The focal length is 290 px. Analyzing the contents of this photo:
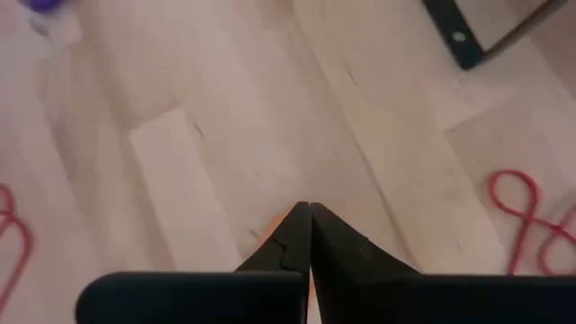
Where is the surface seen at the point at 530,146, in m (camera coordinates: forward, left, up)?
(0.159, -0.136, 0.010)

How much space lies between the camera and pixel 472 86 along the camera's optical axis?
16.6cm

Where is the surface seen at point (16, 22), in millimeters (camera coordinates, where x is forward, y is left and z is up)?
(210, 196, 103)

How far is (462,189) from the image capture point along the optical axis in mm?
162

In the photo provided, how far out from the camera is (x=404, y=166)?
167 millimetres

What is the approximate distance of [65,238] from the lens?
7.58 inches

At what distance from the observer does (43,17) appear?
207 mm

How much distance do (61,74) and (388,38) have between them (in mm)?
221

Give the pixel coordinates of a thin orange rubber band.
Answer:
[271, 228]

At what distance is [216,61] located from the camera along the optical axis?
188 mm

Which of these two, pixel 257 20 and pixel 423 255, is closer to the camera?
pixel 423 255

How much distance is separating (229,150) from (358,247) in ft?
0.419

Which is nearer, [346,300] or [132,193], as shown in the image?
[346,300]

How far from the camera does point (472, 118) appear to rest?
0.539 ft

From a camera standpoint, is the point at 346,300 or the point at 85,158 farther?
the point at 85,158

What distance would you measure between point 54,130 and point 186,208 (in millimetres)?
112

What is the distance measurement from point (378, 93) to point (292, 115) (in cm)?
5.3

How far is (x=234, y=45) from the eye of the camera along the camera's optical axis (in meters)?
0.187
